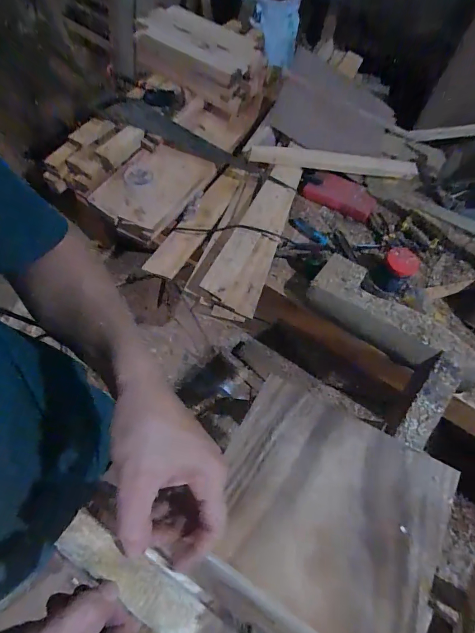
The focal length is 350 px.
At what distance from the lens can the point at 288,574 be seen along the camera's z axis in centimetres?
41.3

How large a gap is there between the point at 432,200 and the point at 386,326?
63.2cm

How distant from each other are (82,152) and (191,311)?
0.708 m

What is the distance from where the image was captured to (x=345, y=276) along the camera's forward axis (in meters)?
1.024

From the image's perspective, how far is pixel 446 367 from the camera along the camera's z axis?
24.63 inches

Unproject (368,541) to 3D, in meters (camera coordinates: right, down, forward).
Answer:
(0.160, 0.277, 0.434)

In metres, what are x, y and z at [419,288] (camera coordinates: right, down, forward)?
(0.577, -0.090, 1.124)

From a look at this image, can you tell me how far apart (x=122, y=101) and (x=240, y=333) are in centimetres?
99.2

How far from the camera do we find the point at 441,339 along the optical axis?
0.942 meters

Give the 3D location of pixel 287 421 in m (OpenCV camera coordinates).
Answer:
(0.070, 0.148, 0.497)

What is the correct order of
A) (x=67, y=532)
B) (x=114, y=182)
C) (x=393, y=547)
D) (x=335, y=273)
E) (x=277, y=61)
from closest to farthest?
(x=67, y=532) < (x=393, y=547) < (x=335, y=273) < (x=114, y=182) < (x=277, y=61)

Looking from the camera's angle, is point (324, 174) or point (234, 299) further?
point (324, 174)

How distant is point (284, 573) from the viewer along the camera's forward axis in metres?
0.414

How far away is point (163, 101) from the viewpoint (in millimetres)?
1267

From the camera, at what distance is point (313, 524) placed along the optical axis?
1.435 feet

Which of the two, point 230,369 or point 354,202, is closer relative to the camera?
point 354,202

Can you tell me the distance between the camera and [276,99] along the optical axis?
1392mm

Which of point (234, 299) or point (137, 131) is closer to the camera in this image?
point (234, 299)

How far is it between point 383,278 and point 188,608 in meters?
1.080

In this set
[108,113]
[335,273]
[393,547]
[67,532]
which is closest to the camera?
[67,532]

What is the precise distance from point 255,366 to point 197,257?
496 millimetres

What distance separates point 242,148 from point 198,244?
1.228 feet

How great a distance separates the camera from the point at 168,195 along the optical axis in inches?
47.49
